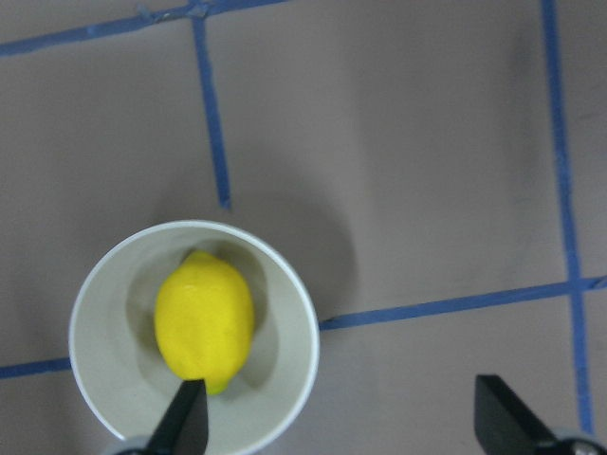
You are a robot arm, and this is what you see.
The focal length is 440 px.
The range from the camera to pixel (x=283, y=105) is 31.5 cm.
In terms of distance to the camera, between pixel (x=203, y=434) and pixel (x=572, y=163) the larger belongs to pixel (x=572, y=163).
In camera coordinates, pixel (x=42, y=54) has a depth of 31.8 cm.
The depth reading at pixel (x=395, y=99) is 31.2 cm.
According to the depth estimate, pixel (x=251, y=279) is 32.6 cm from the camera.
